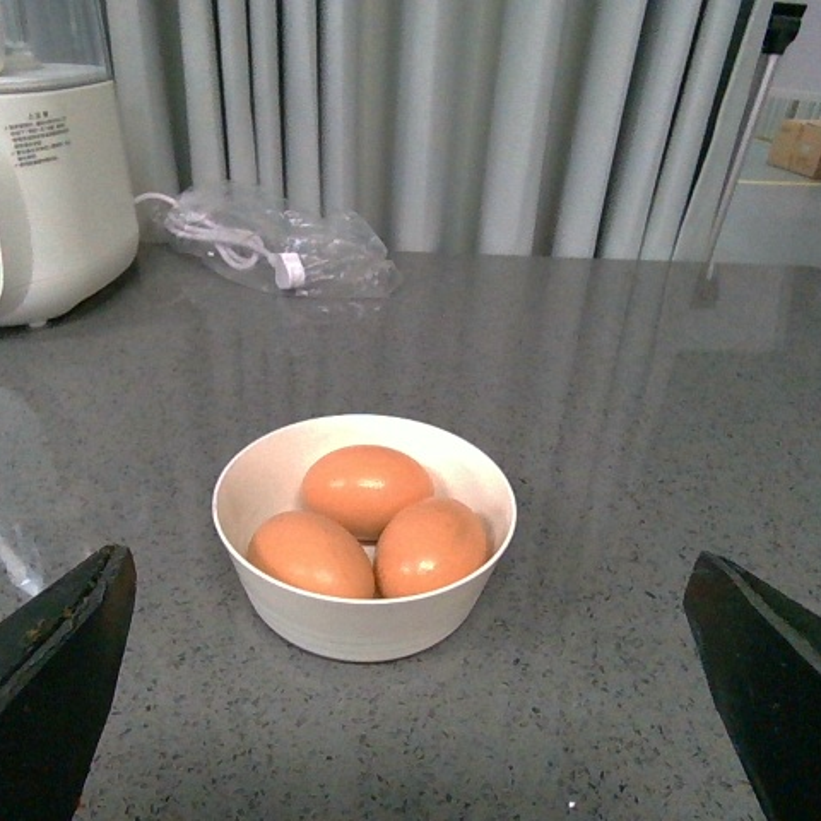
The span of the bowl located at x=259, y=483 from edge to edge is 114 mm.
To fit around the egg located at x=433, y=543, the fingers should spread 43 mm.
